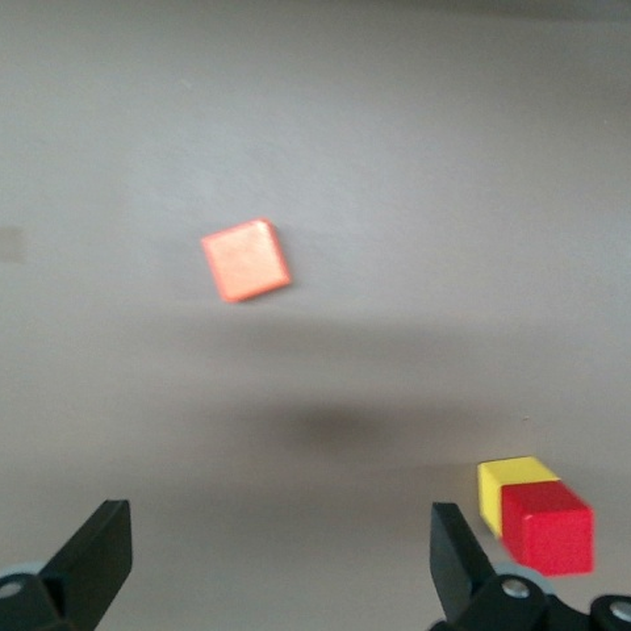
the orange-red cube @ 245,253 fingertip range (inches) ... 9
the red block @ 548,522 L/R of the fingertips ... right
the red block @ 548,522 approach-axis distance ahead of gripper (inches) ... 8
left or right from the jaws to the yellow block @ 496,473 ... right
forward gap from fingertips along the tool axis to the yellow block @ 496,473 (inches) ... 10
